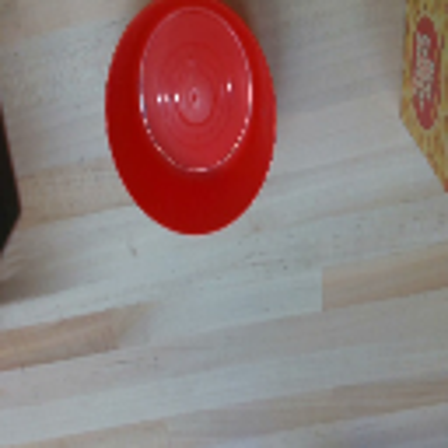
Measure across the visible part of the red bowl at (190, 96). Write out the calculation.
True size ≈ 12.8 cm
Opposite edges: (106, 117), (274, 117)
Apparent size = 274 - 106 = 168 px
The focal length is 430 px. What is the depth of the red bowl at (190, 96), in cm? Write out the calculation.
Distance from the camera = focal length × true size / apparent size = 430 × 12.8 / 168 = 32.8 cm
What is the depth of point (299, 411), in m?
0.48
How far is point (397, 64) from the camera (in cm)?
34.7
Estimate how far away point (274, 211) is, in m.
0.39
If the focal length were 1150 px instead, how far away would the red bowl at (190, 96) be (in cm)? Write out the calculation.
Distance from the camera = focal length × true size / apparent size = 1150 × 12.8 / 168 = 87.6 cm
